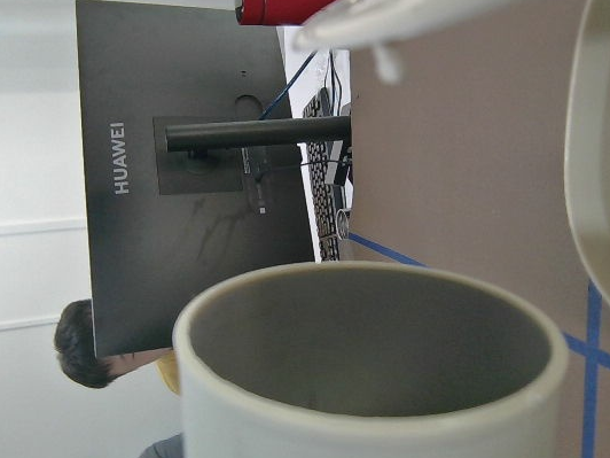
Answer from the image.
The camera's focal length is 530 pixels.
estimated 3D distance, the point at 299,356 to the point at 315,427 = 7 centimetres
measured depth of the point at 315,427 = 8 centimetres
measured depth of the point at 116,344 = 70 centimetres
farther from camera (the point at 509,38 vs the point at 167,300) = the point at 167,300
the point at 154,93 depth estimate = 79 centimetres
depth of the point at 299,356 = 15 centimetres
